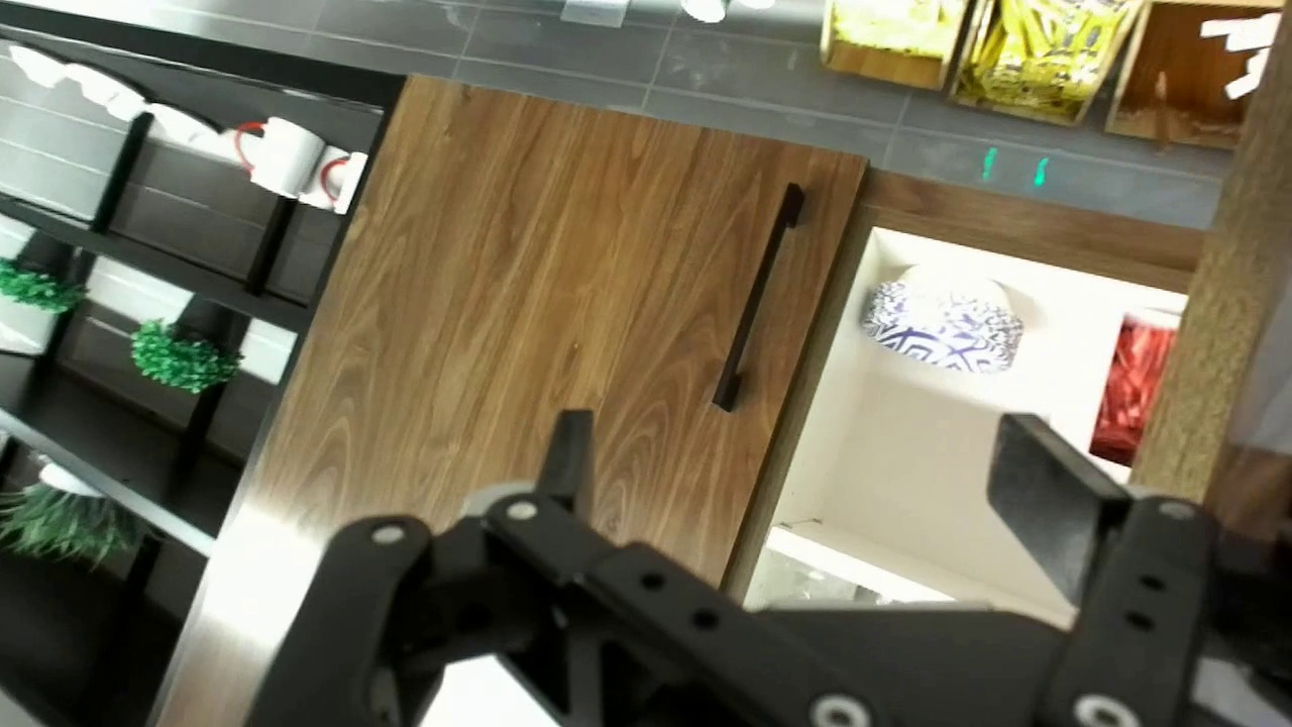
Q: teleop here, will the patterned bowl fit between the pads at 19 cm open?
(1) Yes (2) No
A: 1
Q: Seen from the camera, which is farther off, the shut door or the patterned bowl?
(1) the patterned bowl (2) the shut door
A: 2
